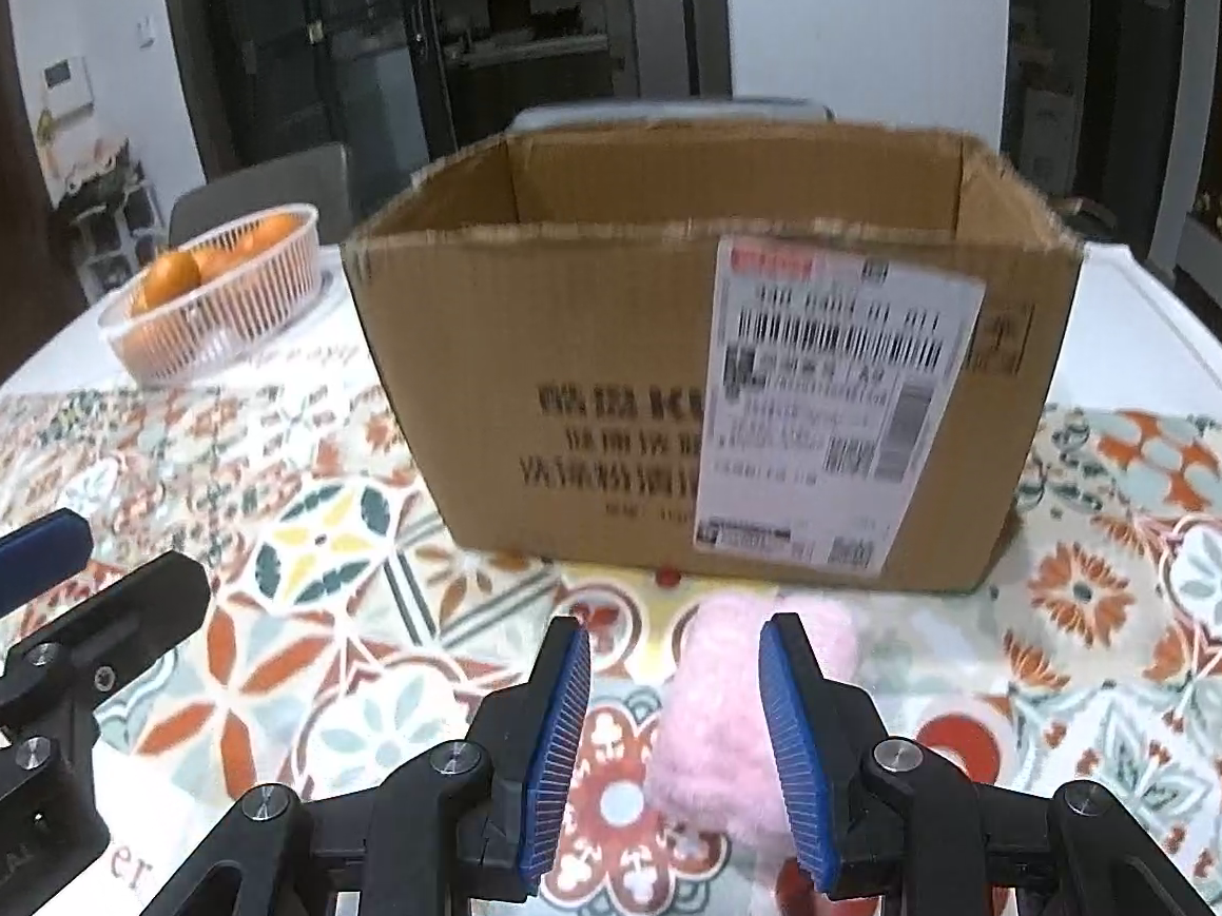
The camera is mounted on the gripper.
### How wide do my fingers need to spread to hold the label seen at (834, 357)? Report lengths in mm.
73 mm

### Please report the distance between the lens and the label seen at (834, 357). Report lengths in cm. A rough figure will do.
18 cm

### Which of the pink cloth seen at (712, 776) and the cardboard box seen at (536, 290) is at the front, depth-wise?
the pink cloth

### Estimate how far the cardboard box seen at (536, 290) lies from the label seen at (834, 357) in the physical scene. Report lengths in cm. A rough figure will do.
9 cm

